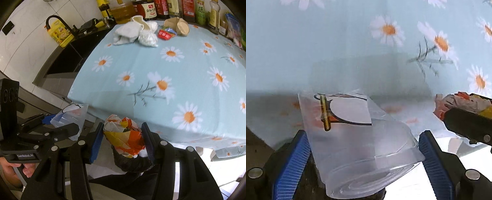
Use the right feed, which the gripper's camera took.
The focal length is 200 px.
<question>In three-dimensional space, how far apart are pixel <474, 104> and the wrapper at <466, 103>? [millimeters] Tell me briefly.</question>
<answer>About 6 mm.</answer>
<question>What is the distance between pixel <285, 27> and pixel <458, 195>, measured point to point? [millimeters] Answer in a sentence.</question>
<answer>It's about 182 mm.</answer>
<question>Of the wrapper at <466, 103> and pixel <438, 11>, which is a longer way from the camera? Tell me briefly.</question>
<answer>Pixel <438, 11>, I'd say.</answer>
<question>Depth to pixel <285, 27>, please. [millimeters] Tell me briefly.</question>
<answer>Depth: 167 mm.</answer>
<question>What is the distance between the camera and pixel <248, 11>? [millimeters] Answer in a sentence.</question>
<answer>Its depth is about 156 mm.</answer>
